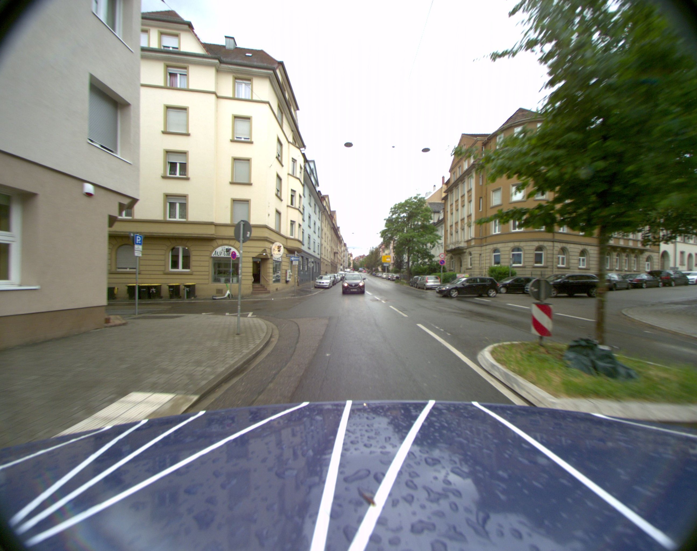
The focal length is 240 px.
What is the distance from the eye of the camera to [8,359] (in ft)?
15.4

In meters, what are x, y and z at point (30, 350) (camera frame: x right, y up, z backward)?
(-6.73, -1.51, -5.16)

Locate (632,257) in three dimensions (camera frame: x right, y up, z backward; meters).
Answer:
(34.72, 2.55, -30.06)

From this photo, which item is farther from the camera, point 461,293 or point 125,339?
point 461,293

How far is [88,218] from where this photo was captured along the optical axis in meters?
6.21

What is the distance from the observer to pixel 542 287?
16.6 metres

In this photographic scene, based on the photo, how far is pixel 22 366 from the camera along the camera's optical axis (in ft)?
14.1

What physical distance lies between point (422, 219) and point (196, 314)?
1099 inches

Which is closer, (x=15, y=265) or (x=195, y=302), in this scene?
(x=15, y=265)

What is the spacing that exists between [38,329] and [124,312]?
8103 mm

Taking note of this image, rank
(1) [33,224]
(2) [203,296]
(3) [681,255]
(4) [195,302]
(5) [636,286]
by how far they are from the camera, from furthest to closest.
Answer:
(3) [681,255]
(5) [636,286]
(2) [203,296]
(4) [195,302]
(1) [33,224]

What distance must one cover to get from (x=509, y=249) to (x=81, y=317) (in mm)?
31119

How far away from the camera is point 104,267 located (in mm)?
6630

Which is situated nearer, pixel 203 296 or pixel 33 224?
pixel 33 224

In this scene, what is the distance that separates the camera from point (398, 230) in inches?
1314

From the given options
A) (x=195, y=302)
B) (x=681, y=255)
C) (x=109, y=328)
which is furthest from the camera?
(x=681, y=255)

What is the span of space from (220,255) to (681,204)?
2045 cm

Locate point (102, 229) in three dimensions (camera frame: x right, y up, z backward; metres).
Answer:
(-6.60, 1.31, -6.53)

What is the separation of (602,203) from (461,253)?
32.3m

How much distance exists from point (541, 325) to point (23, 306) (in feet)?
33.7

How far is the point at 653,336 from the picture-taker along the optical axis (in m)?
7.55

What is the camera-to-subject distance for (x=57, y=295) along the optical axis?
5628 millimetres

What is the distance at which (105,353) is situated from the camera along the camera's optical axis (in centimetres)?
504
